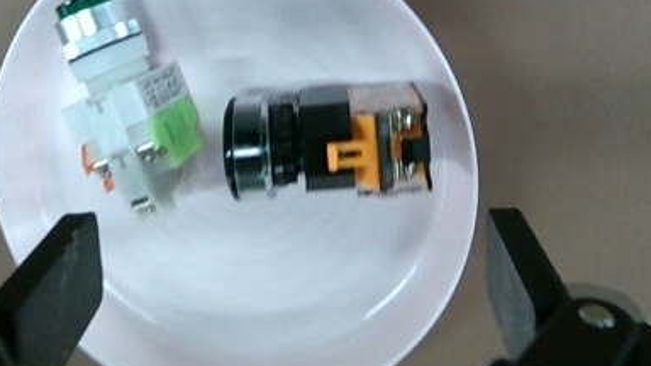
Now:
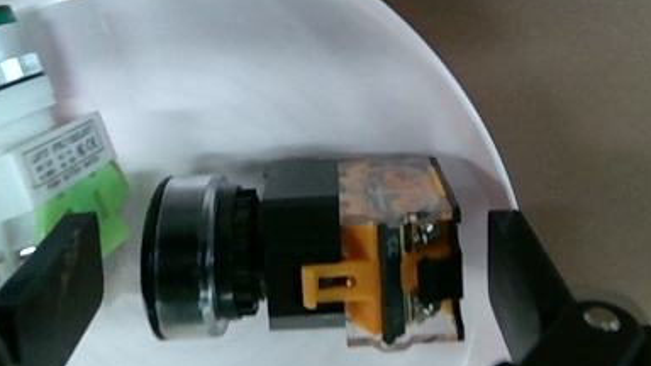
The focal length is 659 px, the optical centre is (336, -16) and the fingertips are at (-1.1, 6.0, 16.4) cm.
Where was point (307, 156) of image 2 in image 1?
[325, 85]
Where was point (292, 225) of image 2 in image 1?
[320, 118]
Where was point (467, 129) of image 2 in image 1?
[435, 64]
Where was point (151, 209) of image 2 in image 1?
[226, 115]
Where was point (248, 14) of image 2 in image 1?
out of view
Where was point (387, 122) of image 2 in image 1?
[381, 60]
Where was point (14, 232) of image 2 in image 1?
[134, 134]
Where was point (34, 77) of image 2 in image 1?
[136, 35]
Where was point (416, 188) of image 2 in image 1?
[400, 98]
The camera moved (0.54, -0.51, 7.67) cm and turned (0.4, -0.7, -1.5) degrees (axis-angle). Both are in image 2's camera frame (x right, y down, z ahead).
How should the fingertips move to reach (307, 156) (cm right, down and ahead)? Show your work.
Match in image 1: (325, 85)
Lens distortion: small
Without the rotation = (325, 85) rotated by (-0.4, 0.7, 1.5) degrees = (330, 89)
Shift in y = 89 - 156 = -67 px
Pixels from centre = 89 - (-16) = 105 px
Depth = (focal length * move down - pixels from centre * move ahead) / shift = (659 * (-0.51) - 105 * 7.67) / (-67) = (-336.09 - 805.35) / (-67) = -1141.44 / (-67) = 17.0 cm
Right of the camera = (x - centre x) * depth / focal length = (307 - 336) * 17.0 / 659 = -0.7 cm
Down from the camera = (y - centre y) * depth / focal length = (156 - (-16)) * 17.0 / 659 = 4.4 cm
From the fingertips = (right, down, depth) - fingertips = (-0.7, 4.4, 17.0) - (-1.1, 6.0, 16.4) = (0.4, -1.6, 0.6) cm
Between the fingers? maybe
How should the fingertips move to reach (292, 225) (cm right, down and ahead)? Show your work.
Match in image 1: (320, 118)
Lens distortion: small
Without the rotation = (320, 118) rotated by (-0.4, 0.7, 1.5) degrees = (324, 122)
Shift in y = 122 - 225 = -103 px
Pixels from centre = 122 - (-16) = 138 px
Depth = (focal length * move down - pixels from centre * move ahead) / shift = (659 * (-0.51) - 138 * 7.67) / (-103) = (-336.09 - 1058.46) / (-103) = -1394.55 / (-103) = 13.5 cm
Right of the camera = (x - centre x) * depth / focal length = (292 - 336) * 13.5 / 659 = -0.9 cm
Down from the camera = (y - centre y) * depth / focal length = (225 - (-16)) * 13.5 / 659 = 4.9 cm
From the fingertips = (right, down, depth) - fingertips = (-0.9, 4.9, 13.5) - (-1.1, 6.0, 16.4) = (0.2, -1.1, -2.9) cm
Between the fingers? maybe
